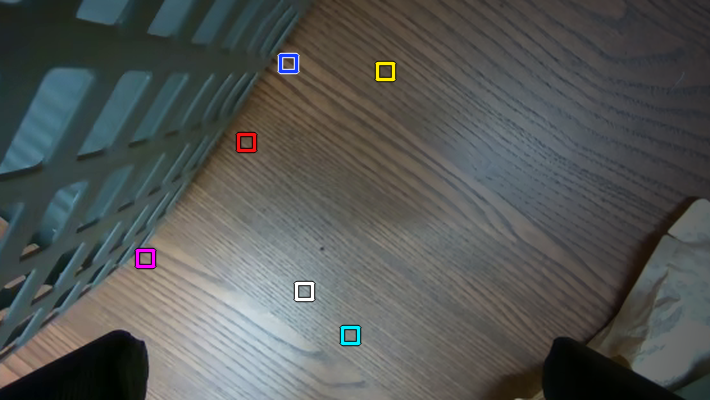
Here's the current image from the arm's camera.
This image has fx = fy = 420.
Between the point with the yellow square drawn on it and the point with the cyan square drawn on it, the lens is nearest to the point with the yellow square drawn on it.
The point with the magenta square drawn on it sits 301 mm from the camera.
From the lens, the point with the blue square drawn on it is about 260 mm away.
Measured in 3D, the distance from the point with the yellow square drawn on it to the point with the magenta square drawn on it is 216 mm.
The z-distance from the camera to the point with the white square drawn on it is 293 mm.
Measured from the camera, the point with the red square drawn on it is 274 mm away.
